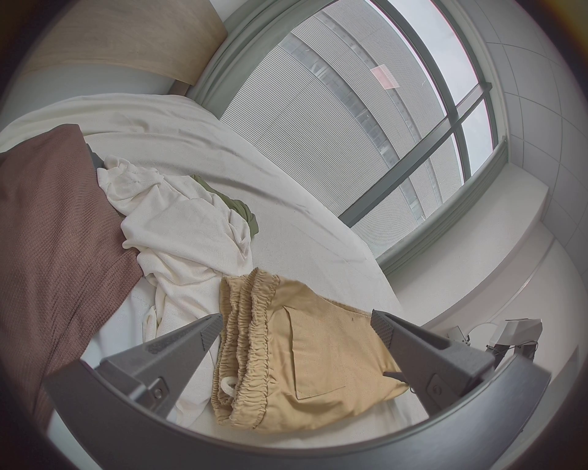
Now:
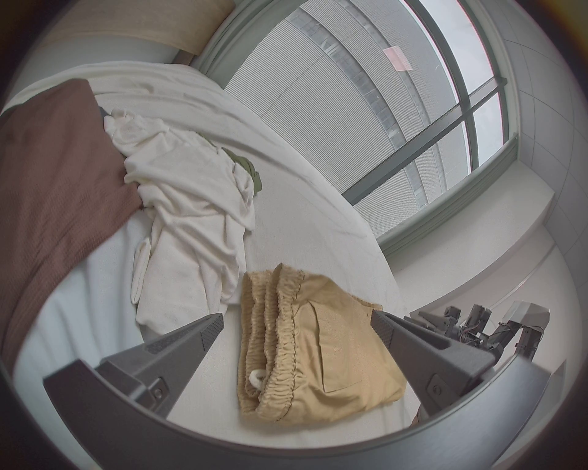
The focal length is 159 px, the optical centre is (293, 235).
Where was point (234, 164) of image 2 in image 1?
[230, 212]
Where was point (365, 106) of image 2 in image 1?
[357, 129]
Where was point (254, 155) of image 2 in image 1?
[249, 192]
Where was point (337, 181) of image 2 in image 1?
[334, 204]
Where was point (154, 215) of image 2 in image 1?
[155, 283]
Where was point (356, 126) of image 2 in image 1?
[349, 149]
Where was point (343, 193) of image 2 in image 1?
[339, 215]
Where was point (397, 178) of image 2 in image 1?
[392, 196]
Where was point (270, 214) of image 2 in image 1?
[268, 256]
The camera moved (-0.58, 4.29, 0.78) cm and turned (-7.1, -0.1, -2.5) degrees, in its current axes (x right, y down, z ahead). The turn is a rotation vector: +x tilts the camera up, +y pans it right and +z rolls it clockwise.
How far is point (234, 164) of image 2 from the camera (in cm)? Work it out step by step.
In image 1: (230, 212)
Lens distortion: too large to triangulate
Estimated depth: about 24.7 cm
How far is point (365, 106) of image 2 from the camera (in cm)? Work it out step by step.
In image 1: (357, 129)
Lens distortion: too large to triangulate
Estimated depth: about 90.4 cm
